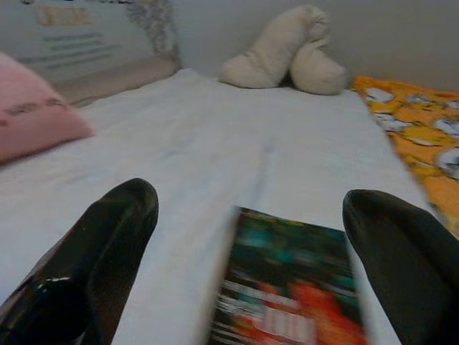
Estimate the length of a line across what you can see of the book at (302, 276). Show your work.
Physical span ≈ 12.8 cm
Edge pixels: (224, 276), (352, 276)
Span in pixels = 352 - 224 = 128 px
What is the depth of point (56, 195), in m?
0.39
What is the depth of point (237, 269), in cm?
28.0
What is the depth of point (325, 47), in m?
1.02
